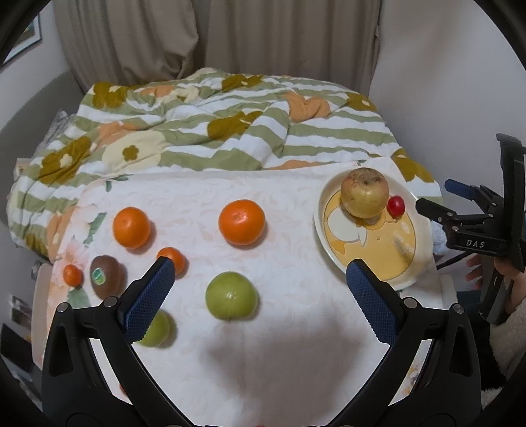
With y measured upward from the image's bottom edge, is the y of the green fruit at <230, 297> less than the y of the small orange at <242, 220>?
yes

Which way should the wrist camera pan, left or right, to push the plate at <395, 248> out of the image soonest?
left

